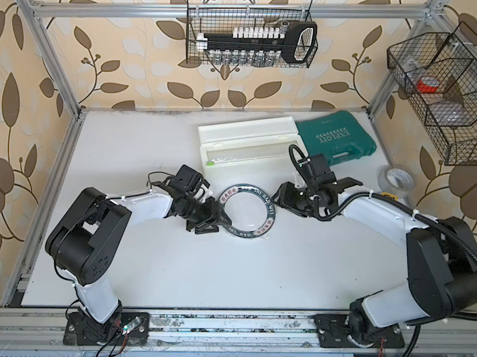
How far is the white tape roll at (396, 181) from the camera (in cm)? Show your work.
True size ≈ 11.4 cm
Opposite edges: (378, 177), (414, 185)
Apparent size = √((414 − 378)² + (185 − 177)²) = 37 px
Focal length ≈ 310 px
Distance from the camera = focal length × true size / apparent size = 310 × 11.4 / 37 = 95.5 cm
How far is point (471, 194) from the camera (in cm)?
81.9
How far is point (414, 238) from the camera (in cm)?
45.7
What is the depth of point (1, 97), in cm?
83.9
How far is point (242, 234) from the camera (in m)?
0.894
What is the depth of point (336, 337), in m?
0.739
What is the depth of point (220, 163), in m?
0.985
